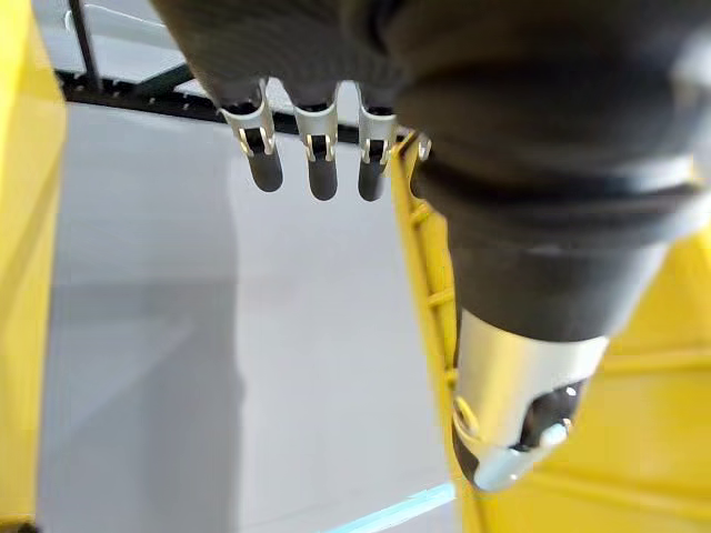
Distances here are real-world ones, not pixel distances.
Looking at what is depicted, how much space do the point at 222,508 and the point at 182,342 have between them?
1.062 ft

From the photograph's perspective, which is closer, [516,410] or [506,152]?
[506,152]

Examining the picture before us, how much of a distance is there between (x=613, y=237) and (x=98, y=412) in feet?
2.541

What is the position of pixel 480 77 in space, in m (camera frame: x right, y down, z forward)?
(0.016, -0.028, 0.047)

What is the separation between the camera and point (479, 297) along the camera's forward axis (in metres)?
0.076

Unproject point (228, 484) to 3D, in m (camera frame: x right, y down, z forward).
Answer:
(-0.265, 0.403, 0.649)

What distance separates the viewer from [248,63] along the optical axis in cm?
6.6

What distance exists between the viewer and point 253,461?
0.684m

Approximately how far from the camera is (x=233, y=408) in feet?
2.294

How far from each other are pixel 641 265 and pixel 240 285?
805mm

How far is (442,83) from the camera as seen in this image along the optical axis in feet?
0.166

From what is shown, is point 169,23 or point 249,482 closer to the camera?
point 169,23

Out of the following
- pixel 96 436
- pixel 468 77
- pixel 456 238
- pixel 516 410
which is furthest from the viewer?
pixel 96 436

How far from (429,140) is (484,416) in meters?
0.081

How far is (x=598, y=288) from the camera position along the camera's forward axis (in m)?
0.064

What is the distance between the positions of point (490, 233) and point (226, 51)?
0.060m

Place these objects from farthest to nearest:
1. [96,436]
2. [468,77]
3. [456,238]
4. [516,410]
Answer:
1. [96,436]
2. [516,410]
3. [456,238]
4. [468,77]

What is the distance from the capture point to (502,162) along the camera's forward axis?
5.3 cm

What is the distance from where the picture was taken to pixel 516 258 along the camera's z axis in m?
0.065

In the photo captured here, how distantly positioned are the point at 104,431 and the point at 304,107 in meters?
0.721

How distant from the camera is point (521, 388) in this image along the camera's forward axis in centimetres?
8.7

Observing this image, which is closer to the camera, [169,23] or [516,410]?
[169,23]

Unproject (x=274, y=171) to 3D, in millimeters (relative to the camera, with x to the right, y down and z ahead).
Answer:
(-51, -59, 190)
